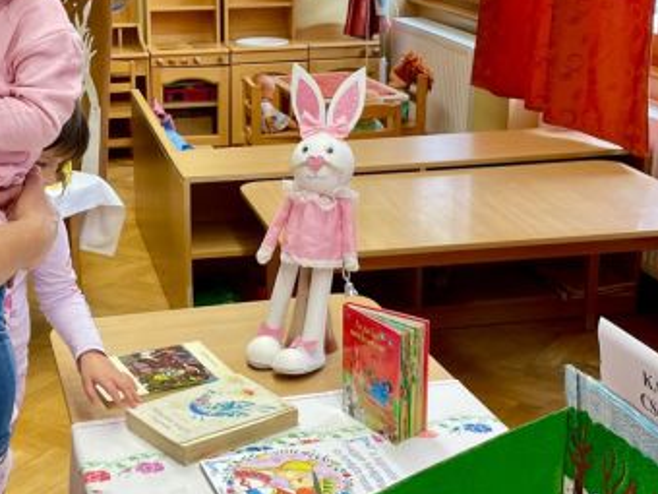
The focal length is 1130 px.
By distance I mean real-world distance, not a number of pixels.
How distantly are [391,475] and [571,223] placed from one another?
6.26 feet

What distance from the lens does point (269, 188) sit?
3.53m

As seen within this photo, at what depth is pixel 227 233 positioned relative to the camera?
157 inches

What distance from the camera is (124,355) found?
1993mm

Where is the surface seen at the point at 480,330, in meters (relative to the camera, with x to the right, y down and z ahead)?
(0.53, 0.29, 4.06)

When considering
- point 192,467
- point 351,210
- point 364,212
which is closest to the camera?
point 192,467

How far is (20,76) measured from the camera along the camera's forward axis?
1.34 metres

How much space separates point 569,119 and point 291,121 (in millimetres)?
1504

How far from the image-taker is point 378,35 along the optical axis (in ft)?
21.9

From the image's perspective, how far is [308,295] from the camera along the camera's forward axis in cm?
200

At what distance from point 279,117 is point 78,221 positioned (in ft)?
5.47

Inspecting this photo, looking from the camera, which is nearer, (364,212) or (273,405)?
(273,405)

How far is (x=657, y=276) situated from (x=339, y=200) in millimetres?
2503

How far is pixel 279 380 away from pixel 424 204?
1.64 metres

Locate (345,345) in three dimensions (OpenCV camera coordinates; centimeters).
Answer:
(2, 15, 178)

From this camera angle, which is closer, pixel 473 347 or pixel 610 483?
pixel 610 483

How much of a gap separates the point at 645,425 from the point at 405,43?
5341mm

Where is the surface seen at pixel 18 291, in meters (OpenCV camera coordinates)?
(-0.43, 0.06, 1.53)

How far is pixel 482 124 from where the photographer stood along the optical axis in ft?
17.8

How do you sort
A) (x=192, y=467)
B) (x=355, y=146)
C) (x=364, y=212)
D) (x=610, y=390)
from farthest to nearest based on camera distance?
(x=355, y=146), (x=364, y=212), (x=192, y=467), (x=610, y=390)

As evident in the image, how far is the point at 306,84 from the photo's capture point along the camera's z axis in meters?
2.09

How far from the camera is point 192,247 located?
12.5 ft

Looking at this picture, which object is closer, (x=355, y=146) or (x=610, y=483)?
(x=610, y=483)
